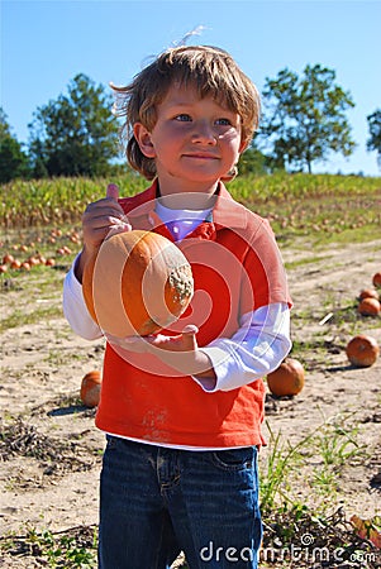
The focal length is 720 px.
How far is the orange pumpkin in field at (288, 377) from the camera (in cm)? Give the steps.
Edges: (288, 358), (288, 397)
Real span ≈ 26.1 cm
Apparent span = 397 - 358 = 39 px
Depth = focal length * real span / apparent span = 720 * 26.1 / 39 = 481.8 cm
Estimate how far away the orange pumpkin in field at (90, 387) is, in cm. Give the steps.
Edges: (92, 370), (88, 408)
Real span ≈ 24.0 cm
Apparent span = sqrt((92 - 88)^2 + (408 - 370)^2) = 38 px
Depth = focal length * real span / apparent span = 720 * 24.0 / 38 = 454.7 cm
